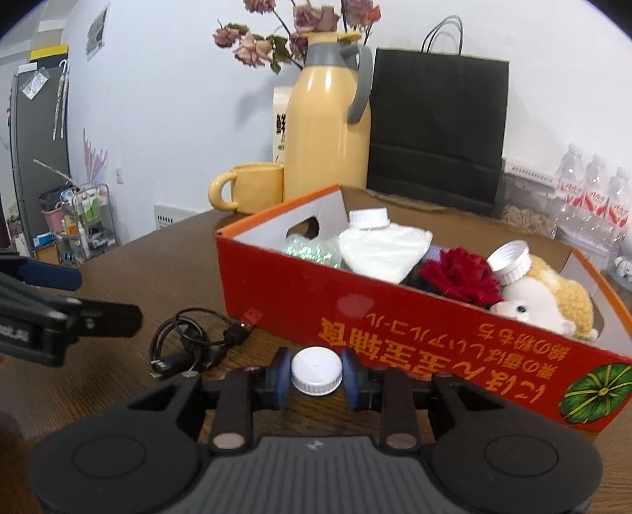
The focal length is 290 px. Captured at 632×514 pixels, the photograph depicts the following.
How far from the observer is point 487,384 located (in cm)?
15.1

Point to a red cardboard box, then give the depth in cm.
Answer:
(300, 301), 18.8 cm

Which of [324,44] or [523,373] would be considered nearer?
[523,373]

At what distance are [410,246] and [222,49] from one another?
0.901 meters

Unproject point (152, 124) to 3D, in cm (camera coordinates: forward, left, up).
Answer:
(94.4, 68.2, 66.6)

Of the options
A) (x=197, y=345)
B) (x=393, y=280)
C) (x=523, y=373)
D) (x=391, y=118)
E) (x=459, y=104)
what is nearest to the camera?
(x=523, y=373)

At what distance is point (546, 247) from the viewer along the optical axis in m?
0.276

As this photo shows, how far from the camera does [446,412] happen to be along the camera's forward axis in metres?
0.069

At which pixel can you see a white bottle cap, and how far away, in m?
(316,371), 0.130 m

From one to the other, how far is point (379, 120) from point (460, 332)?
471 mm

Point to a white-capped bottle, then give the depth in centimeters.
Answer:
[368,219], 27.2 centimeters

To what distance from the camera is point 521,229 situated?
29.0 cm

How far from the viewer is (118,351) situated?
189 millimetres

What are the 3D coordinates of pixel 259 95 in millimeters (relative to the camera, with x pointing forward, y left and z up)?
(683, 159, 528)

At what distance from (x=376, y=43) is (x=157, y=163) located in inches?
37.82

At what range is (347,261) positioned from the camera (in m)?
0.225

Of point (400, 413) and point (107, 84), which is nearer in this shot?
point (400, 413)

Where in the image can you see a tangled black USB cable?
(189,344)

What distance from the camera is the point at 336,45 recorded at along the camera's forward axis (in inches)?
13.26

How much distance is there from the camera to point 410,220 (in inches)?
13.90

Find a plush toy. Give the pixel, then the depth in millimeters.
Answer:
(546, 301), 162 millimeters

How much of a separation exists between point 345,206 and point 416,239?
16.0 centimetres
